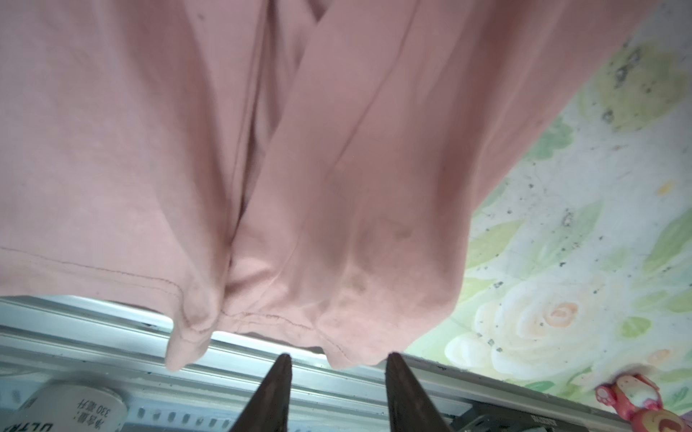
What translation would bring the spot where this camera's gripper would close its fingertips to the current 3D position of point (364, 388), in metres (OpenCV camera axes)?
(0.024, 0.088, 0.126)

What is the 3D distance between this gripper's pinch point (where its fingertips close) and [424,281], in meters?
0.061

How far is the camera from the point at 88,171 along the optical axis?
100 mm

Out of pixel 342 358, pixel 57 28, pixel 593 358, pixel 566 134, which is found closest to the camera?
pixel 57 28

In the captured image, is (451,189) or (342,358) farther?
(342,358)

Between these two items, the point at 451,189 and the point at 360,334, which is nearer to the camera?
the point at 451,189

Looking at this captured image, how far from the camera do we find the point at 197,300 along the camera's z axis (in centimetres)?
12.0

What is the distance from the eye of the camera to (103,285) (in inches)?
5.20

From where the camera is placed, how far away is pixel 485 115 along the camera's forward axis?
0.094 meters

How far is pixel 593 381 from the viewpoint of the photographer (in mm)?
255

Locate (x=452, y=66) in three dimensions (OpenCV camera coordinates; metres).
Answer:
(0.043, -0.056, 0.091)

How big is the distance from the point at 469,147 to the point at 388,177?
0.113ft

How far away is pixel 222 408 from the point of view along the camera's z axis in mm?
204

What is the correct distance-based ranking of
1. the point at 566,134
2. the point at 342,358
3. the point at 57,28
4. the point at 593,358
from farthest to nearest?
the point at 593,358
the point at 342,358
the point at 566,134
the point at 57,28

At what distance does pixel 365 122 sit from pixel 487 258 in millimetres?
113

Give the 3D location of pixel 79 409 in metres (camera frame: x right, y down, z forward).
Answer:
(-0.164, 0.109, 0.152)

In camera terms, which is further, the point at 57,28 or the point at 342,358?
the point at 342,358

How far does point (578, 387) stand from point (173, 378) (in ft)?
1.289

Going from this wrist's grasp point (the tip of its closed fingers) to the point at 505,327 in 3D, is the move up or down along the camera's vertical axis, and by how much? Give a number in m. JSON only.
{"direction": "down", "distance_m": 0.024}

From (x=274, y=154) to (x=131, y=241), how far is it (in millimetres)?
84

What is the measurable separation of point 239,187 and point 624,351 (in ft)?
1.166

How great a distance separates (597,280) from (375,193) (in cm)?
18.1

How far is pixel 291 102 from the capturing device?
0.299 ft

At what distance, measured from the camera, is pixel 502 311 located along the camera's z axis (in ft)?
0.585

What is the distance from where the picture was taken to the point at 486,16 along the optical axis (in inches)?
3.29

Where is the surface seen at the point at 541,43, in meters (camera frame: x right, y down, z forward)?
(0.072, -0.061, 0.086)

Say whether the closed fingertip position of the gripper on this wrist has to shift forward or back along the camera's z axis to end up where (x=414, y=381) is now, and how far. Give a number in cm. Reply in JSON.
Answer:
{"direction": "back", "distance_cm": 2.0}
